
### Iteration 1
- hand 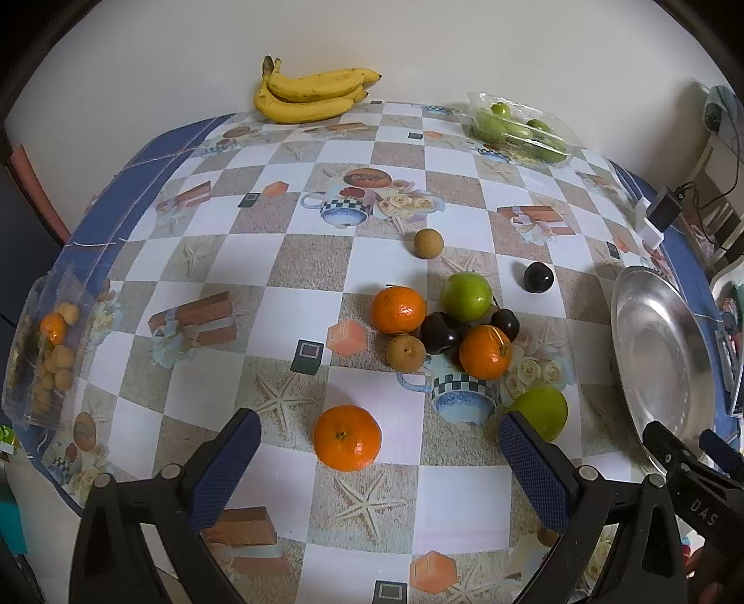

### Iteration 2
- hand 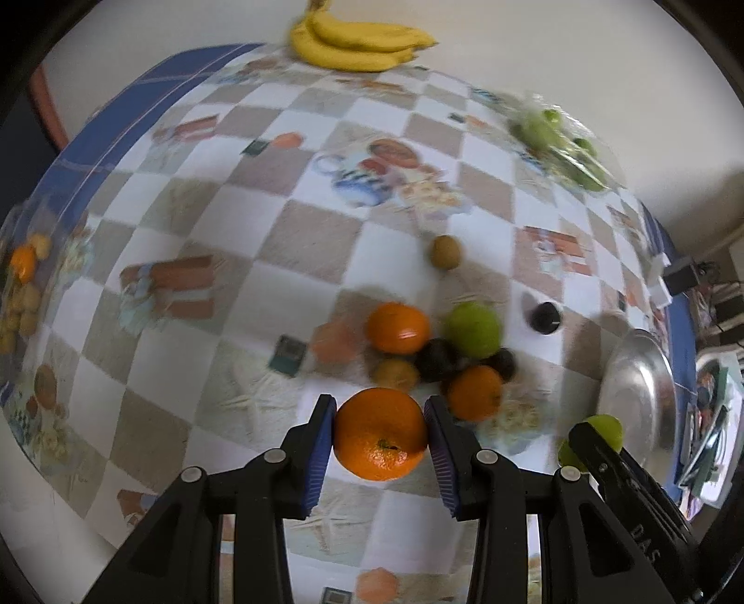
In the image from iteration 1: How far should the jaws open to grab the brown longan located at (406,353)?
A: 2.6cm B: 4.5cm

A: 2.6cm

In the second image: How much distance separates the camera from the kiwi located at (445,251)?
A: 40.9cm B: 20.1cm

B: 20.1cm

